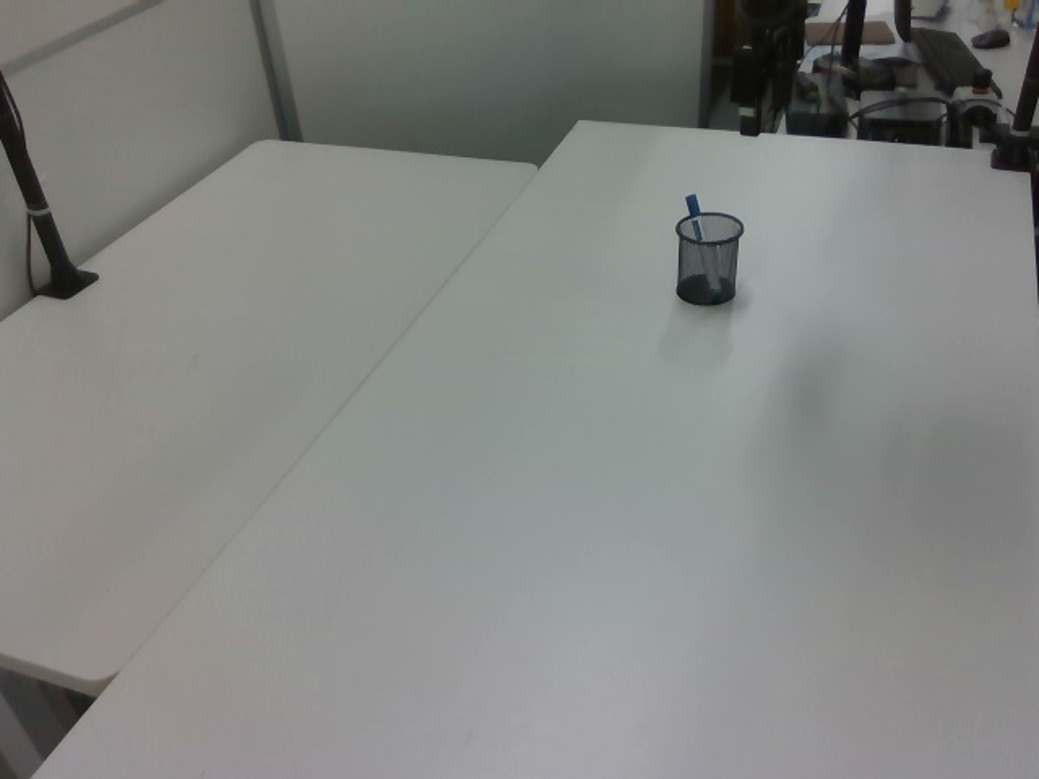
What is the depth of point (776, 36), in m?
1.057
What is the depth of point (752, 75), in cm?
103.3
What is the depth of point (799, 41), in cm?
111.8
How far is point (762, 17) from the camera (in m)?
1.027
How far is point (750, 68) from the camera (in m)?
1.031
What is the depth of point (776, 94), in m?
1.152
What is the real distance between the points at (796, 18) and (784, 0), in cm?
2.5
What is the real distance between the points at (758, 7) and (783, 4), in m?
0.024
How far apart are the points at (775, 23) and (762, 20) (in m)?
0.014
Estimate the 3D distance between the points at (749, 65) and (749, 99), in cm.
3.5
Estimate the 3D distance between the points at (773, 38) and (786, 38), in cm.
3.1
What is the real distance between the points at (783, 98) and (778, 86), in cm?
1.4
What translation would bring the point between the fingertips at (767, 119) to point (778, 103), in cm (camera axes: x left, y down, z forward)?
-2.0, -2.6, 2.7
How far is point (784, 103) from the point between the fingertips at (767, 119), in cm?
4.3
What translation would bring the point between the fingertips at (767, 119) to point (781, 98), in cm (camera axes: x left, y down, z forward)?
-2.2, -3.1, 2.2
